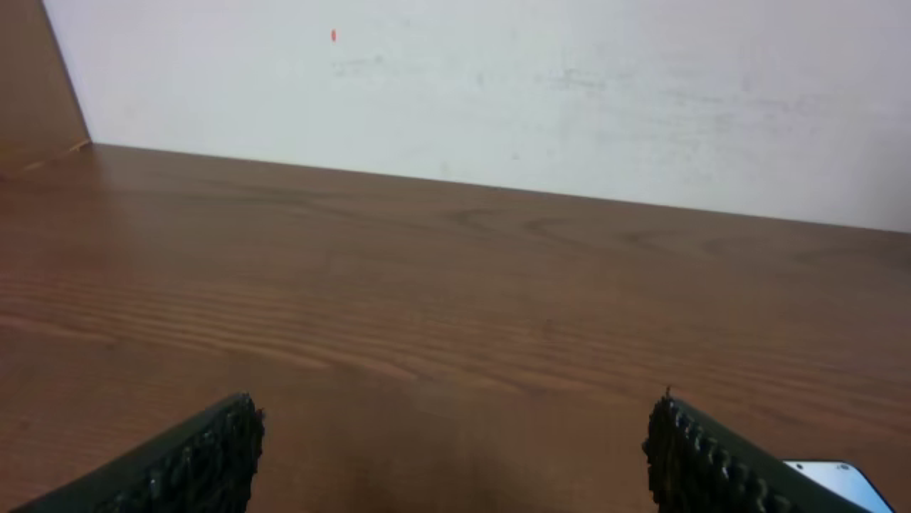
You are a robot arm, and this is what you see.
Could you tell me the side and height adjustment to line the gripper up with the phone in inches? right 9.1, down 6.7
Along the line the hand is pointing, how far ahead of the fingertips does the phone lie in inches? 4.8
